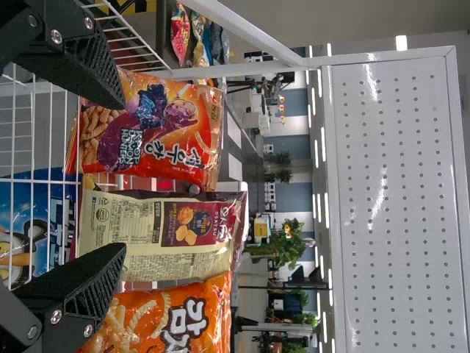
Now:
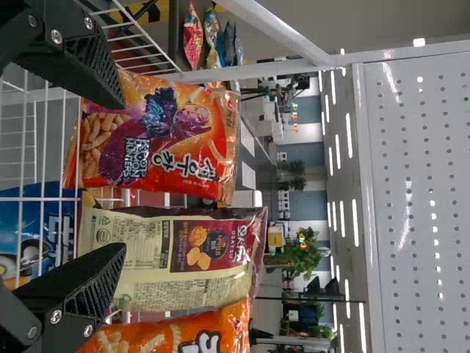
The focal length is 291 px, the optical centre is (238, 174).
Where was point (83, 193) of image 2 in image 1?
[83, 177]
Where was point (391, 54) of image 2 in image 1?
[355, 58]
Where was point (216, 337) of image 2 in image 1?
[201, 303]
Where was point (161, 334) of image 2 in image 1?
[154, 300]
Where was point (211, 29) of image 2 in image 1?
[197, 22]
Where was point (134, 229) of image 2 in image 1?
[130, 208]
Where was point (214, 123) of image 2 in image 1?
[200, 117]
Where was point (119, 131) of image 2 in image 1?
[115, 122]
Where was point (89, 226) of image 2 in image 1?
[89, 206]
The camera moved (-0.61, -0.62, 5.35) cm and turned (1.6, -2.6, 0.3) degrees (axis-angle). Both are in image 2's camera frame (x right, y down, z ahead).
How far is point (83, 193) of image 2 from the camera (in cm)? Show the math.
In image 1: (83, 177)
Lens distortion: small
Corrected for the turn = (83, 177) rotated by (-1.6, 2.6, -0.3) degrees = (99, 186)
Parallax in x = 99 − 83 = 16 px
Pixels from centre = 99 − 238 = -139 px
Depth = (focal length × move right − pixels from centre × move ahead) ÷ parallax = (291 × (-0.61) − (-139) × 5.35) ÷ 16 = (-177.51 − (-743.65)) ÷ 16 = 566.14 ÷ 16 = 35.4 cm
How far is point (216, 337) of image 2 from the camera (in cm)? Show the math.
In image 1: (201, 303)
Lens distortion: small
Corrected for the turn = (201, 303) rotated by (-1.6, 2.6, -0.3) degrees = (215, 312)
Parallax in y = 312 − 337 = -25 px
Pixels from centre = 312 − 174 = 138 px
Depth = (focal length × move down − pixels from centre × move ahead) ÷ parallax = (291 × (-0.62) − 138 × 5.35) ÷ (-25) = (-180.42 − 738.3) ÷ (-25) = -918.72 ÷ (-25) = 36.7 cm
